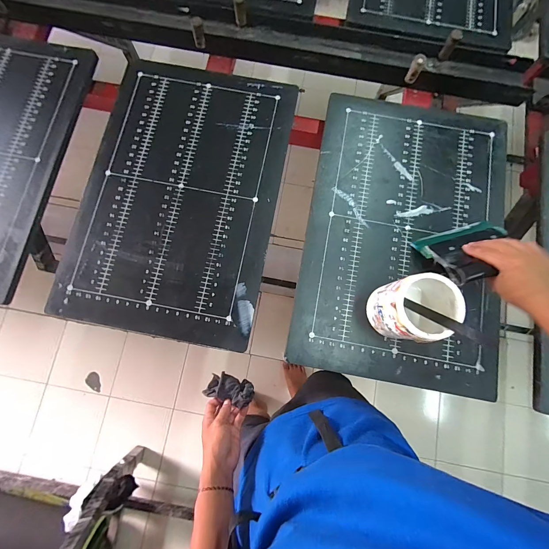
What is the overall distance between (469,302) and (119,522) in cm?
166.6

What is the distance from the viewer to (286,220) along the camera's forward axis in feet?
5.010

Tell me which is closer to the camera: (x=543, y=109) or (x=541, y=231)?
(x=541, y=231)

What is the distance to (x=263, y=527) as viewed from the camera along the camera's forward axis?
12.55 inches

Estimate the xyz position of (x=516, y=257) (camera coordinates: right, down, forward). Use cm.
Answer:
(38.1, -2.6, 43.8)

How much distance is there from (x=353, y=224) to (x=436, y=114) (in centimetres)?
35.1

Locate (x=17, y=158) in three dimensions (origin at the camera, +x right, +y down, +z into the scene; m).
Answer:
(-0.554, -0.250, 0.602)

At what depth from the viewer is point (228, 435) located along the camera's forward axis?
51.1 cm

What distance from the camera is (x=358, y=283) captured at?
1.827ft

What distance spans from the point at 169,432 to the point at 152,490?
0.260 metres

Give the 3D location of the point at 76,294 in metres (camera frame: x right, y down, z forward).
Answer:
(-0.390, 0.039, 0.550)

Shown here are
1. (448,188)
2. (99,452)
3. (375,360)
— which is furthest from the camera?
(99,452)

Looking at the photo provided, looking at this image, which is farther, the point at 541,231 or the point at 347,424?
the point at 541,231

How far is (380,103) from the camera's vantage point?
0.646 meters

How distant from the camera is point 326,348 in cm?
53.2

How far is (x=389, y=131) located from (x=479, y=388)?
559 mm

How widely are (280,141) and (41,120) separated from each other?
0.535 meters

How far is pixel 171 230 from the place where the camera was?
1.880ft

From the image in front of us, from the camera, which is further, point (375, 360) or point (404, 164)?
point (404, 164)

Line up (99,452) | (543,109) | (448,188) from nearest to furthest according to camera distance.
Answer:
(448,188)
(543,109)
(99,452)

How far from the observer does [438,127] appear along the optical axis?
63.5cm

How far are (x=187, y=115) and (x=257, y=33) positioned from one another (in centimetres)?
27.3

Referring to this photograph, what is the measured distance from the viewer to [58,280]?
55.8 cm
